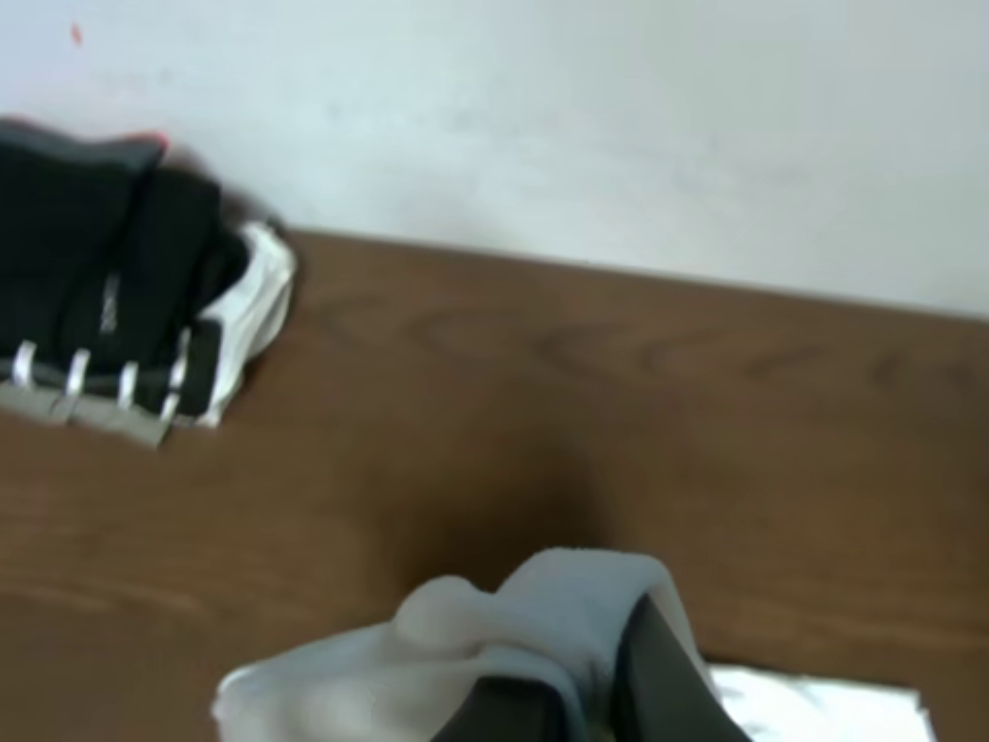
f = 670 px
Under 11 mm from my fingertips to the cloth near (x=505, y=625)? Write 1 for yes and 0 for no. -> 0
